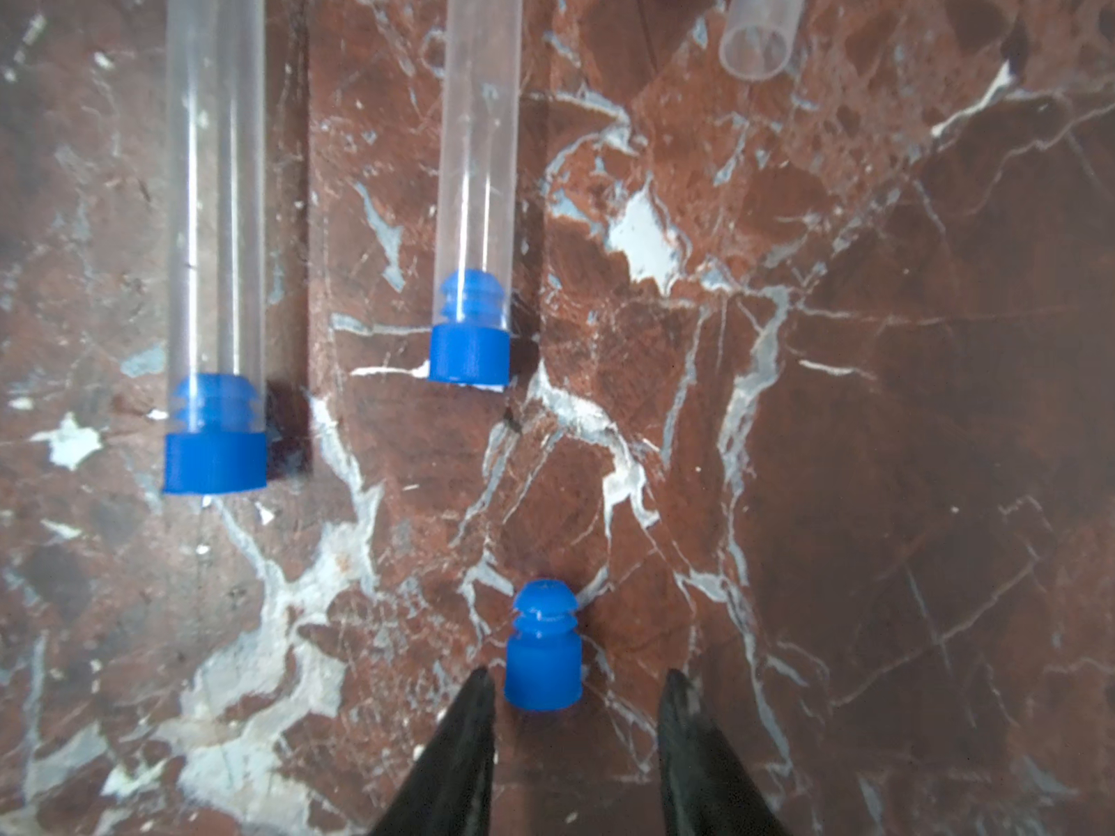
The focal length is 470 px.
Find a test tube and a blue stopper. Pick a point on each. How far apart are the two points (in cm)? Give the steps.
Test tube: at (214, 30), depth ≈ 9.3 cm
Blue stopper: at (543, 654), depth ≈ 9.3 cm
Gap in the image plane ≈ 13.2 cm
Depth gap = 9.3 − 9.3 = 0.0 cm
Total distance = √(gap in the image plane² + depth gap²) = √(13.2² + 0.0²) = 13.2 cm
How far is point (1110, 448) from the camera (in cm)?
12.4
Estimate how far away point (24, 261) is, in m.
0.092
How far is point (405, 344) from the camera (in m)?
0.102
